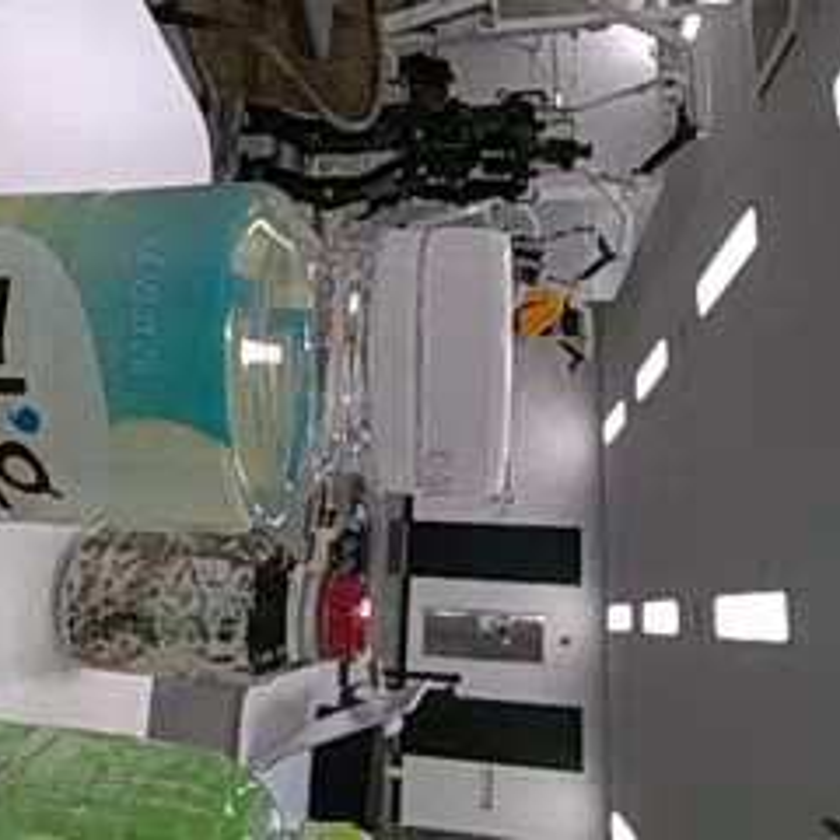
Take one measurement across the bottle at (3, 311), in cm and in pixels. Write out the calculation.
Actual size ≈ 4.8 cm
Opposite edges: (3, 197), (3, 516)
Apparent size = 516 - 197 = 319 px
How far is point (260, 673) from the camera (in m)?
0.32
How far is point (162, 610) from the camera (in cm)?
31.6
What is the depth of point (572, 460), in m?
8.32
